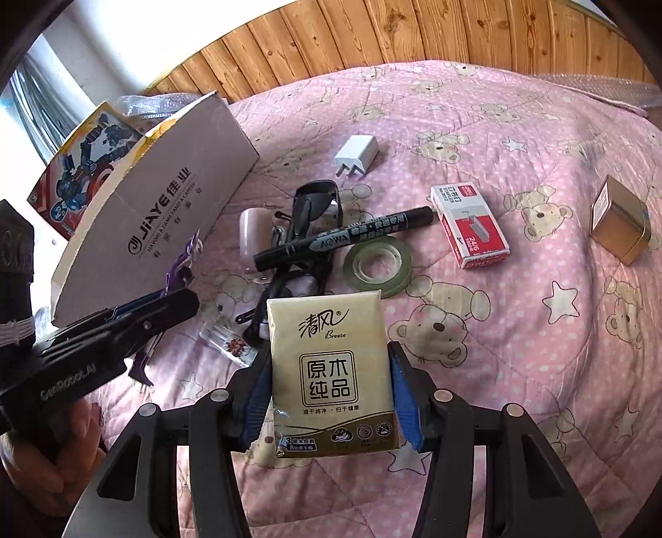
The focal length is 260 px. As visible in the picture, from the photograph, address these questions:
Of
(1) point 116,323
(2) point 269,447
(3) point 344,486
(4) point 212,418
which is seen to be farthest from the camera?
(2) point 269,447

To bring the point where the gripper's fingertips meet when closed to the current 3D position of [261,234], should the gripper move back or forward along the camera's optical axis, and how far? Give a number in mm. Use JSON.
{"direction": "forward", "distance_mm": 61}

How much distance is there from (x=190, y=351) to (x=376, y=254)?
0.595ft

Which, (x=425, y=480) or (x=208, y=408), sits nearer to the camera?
(x=208, y=408)

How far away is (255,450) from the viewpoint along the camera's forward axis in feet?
0.468

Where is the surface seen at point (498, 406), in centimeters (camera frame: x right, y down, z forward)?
(9.3, 7.0, 10.6)

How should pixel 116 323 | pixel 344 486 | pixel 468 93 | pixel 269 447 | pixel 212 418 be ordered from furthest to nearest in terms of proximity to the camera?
1. pixel 468 93
2. pixel 269 447
3. pixel 344 486
4. pixel 116 323
5. pixel 212 418

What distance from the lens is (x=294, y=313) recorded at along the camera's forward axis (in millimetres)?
112

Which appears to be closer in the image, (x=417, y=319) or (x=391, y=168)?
(x=417, y=319)

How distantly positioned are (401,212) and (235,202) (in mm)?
201

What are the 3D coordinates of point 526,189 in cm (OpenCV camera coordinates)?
(17.3, -8.0, 16.5)

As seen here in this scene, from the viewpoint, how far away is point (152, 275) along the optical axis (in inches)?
8.31

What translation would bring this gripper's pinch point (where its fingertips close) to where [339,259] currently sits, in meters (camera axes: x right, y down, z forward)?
(0.006, -0.053, 0.064)

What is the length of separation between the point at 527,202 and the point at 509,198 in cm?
1.7

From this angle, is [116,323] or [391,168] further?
[391,168]

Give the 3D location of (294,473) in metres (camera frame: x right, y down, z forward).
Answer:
(-0.023, 0.125, 0.129)

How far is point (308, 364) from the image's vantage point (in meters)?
0.102

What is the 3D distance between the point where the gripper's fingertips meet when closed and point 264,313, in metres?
0.068

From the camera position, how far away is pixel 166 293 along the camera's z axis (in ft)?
0.479

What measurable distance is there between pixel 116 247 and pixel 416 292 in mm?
253

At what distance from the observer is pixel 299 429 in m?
0.090

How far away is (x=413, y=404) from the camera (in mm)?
74

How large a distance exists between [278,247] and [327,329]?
83 millimetres

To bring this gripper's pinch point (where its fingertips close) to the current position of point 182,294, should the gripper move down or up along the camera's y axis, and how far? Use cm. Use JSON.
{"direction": "up", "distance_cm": 2.8}

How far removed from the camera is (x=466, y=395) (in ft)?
0.400

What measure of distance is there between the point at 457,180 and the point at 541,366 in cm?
16.4

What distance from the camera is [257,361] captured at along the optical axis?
9.8cm
